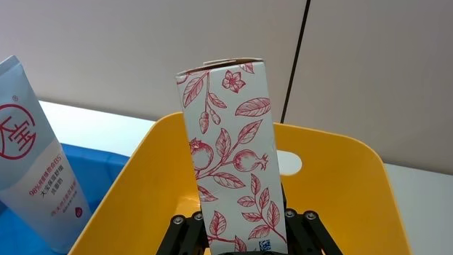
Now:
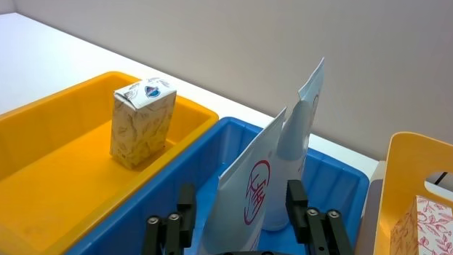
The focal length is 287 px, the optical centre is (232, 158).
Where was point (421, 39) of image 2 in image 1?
[193, 1]
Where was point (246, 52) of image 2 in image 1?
[39, 46]
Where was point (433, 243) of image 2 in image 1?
hidden
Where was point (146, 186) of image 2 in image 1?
out of view
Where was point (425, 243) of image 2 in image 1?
hidden
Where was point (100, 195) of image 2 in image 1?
out of view
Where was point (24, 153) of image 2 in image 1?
out of view
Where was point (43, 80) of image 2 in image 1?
out of view
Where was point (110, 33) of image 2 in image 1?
out of view
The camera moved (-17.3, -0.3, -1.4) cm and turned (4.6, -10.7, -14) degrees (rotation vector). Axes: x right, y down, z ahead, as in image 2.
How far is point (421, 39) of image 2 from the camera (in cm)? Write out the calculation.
In image 1: (193, 1)
Lens distortion: small
With the camera's turn undone = (193, 1) rotated by (-4.6, 10.7, 14) degrees = (282, 31)
Parallax in x = 282 - 421 = -139 px
Pixels from centre = 282 - 232 = 50 px
Depth = (focal length * move right - pixels from centre * move ahead) / parallax = (287 * (-17.3) - 50 * (-1.4)) / (-139) = (-4965.1 - (-70)) / (-139) = -4895.1 / (-139) = 35.2 cm
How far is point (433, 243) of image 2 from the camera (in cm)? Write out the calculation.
In image 1: hidden, so can't triangulate
Depth ~ 25.3 cm
